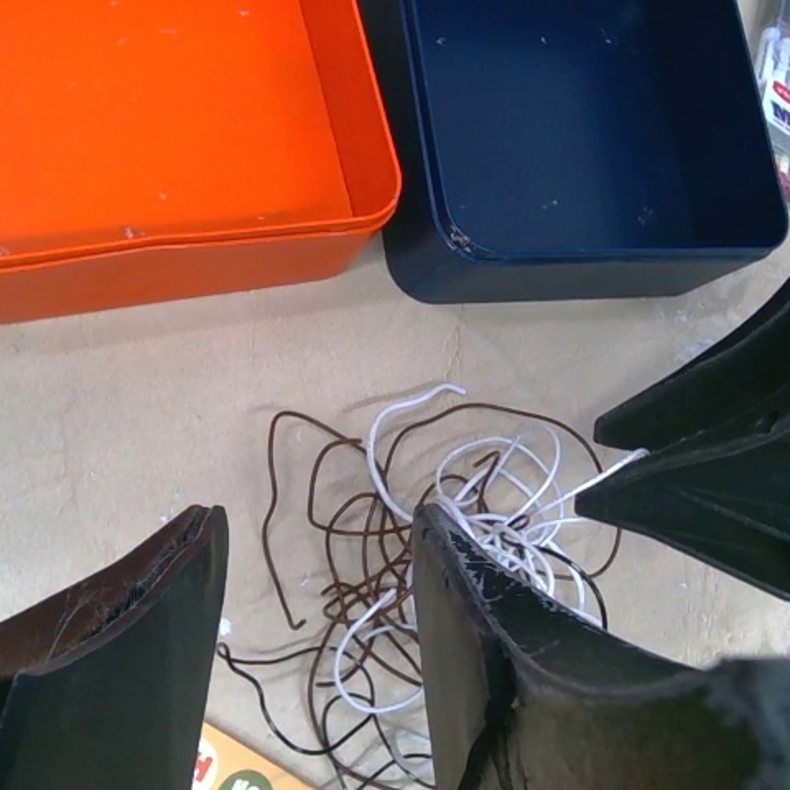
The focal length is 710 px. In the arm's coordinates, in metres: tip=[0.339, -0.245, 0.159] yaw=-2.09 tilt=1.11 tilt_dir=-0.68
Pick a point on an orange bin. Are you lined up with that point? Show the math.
Orange bin: at (114, 152)
Where the gripper would land if lowered straight down: (221, 549)
Error right in the picture ~ -0.054 m
Error up in the picture ~ 0.160 m
Picture right, in the arm's axes = (cos(yaw), sin(yaw)) = (cos(-2.09), sin(-2.09)) = (-0.496, -0.868)
Picture up, in the arm's axes = (-sin(yaw), cos(yaw)) = (0.868, -0.496)
Move = error right * picture right + error up * picture up = -0.054 * (-0.496, -0.868) + 0.160 * (0.868, -0.496) = (0.166, -0.032) m
New position = tip + move = (0.339, -0.245) + (0.166, -0.032) = (0.505, -0.277) m
Length of the move = sqrt(0.166**2 + (-0.032)**2) = 0.169 m
Lined up (within 0.02 m)? 0.169 >= 0.02, so no
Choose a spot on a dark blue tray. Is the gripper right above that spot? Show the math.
Dark blue tray: at (593, 190)
Where the gripper would land if lowered straight down: (221, 549)
Error right in the picture ~ 0.182 m
Error up in the picture ~ 0.187 m
Picture right, in the arm's axes = (cos(yaw), sin(yaw)) = (cos(-2.09), sin(-2.09)) = (-0.496, -0.868)
Picture up, in the arm's axes = (-sin(yaw), cos(yaw)) = (0.868, -0.496)
Move = error right * picture right + error up * picture up = 0.182 * (-0.496, -0.868) + 0.187 * (0.868, -0.496) = (0.072, -0.251) m
New position = tip + move = (0.339, -0.245) + (0.072, -0.251) = (0.411, -0.496) m
Length of the move = sqrt(0.072**2 + (-0.251)**2) = 0.261 m
Lined up (within 0.02 m)? 0.261 >= 0.02, so no
